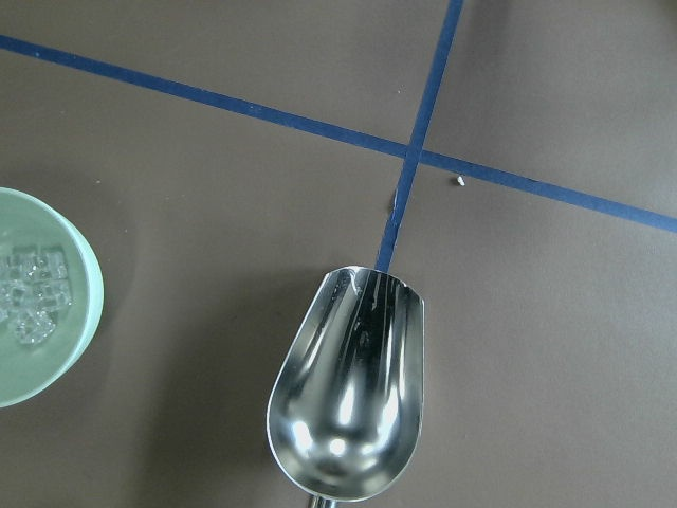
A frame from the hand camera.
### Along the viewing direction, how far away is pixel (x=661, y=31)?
14.2 inches

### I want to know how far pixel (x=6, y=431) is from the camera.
13.7 inches

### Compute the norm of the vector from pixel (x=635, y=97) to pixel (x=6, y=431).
20.3 inches

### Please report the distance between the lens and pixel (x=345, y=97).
14.1 inches

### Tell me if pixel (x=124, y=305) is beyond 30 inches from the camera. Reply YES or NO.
NO

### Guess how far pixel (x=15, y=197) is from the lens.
12.6 inches

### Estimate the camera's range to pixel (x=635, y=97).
14.1 inches

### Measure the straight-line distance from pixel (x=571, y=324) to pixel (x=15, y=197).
15.4 inches

